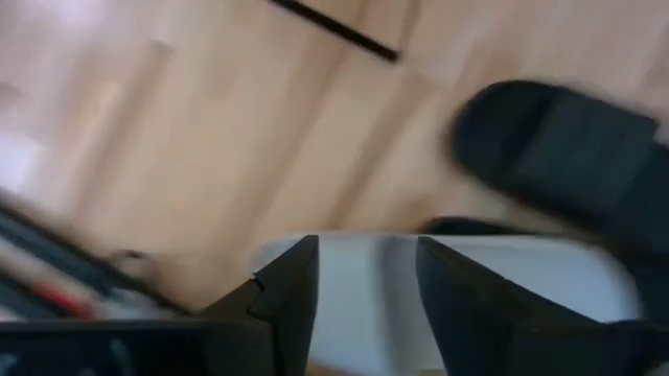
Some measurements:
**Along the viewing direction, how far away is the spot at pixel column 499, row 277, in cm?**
around 7.4 cm

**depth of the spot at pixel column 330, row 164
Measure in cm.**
around 29.7 cm

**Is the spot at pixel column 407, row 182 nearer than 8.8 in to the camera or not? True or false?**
false

